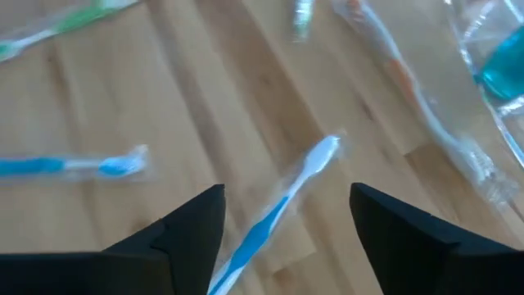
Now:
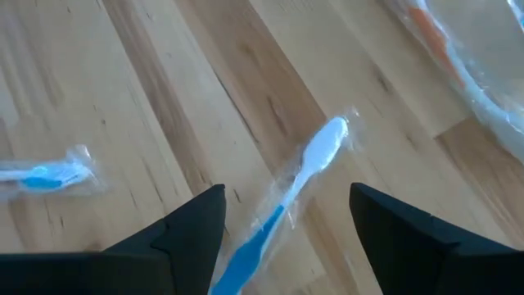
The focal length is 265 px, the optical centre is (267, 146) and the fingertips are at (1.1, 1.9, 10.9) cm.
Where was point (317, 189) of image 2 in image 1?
[313, 187]
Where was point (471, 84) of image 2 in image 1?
[430, 117]
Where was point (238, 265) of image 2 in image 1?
[252, 238]
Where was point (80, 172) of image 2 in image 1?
[138, 164]
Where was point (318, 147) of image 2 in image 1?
[315, 157]
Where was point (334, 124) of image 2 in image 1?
[328, 141]
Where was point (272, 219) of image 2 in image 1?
[278, 206]
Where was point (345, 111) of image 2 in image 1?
[338, 131]
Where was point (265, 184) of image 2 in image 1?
[275, 181]
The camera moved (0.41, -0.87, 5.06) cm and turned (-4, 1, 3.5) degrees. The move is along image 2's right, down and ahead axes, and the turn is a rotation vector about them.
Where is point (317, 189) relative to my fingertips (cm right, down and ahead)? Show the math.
Same point in image 1: (313, 187)
Lens distortion: small
With the camera's turn undone = (313, 187) rotated by (4, -1, -3.5) degrees = (310, 165)
Disparity in y = 165 - 189 = -24 px
Pixels from centre = 165 - 146 = 19 px
Depth = (focal length × move down - pixels from centre × move ahead) / disparity = (265 × (-0.87) - 19 × 5.06) / (-24) = (-230.55 - 96.14) / (-24) = -326.69 / (-24) = 13.6 cm
Right of the camera = (x - centre x) × depth / focal length = (317 - 267) × 13.6 / 265 = 2.6 cm
Down from the camera = (y - centre y) × depth / focal length = (189 - 146) × 13.6 / 265 = 2.2 cm
Offset = (right, down, depth) - fingertips = (2.6, 2.2, 13.6) - (1.1, 1.9, 10.9) = (1.5, 0.3, 2.7) cm
Between the fingers? no
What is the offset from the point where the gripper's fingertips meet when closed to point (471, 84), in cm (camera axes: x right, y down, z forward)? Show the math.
Same point in image 1: (430, 117)
Lens distortion: small
With the camera's turn undone = (430, 117) rotated by (4, -1, -3.5) degrees = (423, 89)
Disparity in x = 423 - 471 = -48 px
Pixels from centre = 423 - 267 = 156 px
Depth = (focal length × move right - pixels from centre × move ahead) / disparity = (265 × 0.41 - 156 × 5.06) / (-48) = (108.65 - 789.36) / (-48) = -680.71 / (-48) = 14.2 cm
Right of the camera ≈ 11.1 cm
Down from the camera ≈ -3.4 cm
Offset = (right, down, depth) - fingertips = (11.1, -3.4, 14.2) - (1.1, 1.9, 10.9) = (10.0, -5.3, 3.3) cm
Between the fingers? no
